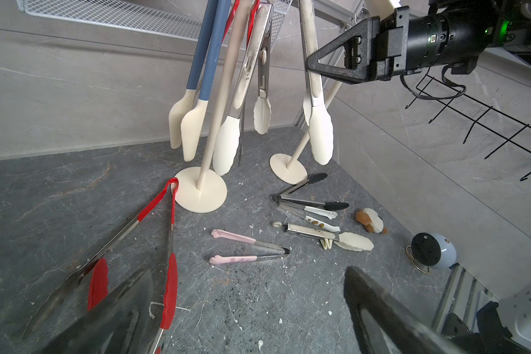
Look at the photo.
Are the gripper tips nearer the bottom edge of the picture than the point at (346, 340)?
No.

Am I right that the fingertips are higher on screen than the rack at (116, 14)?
No.

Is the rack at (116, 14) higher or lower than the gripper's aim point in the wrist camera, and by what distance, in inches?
Up by 6 inches.

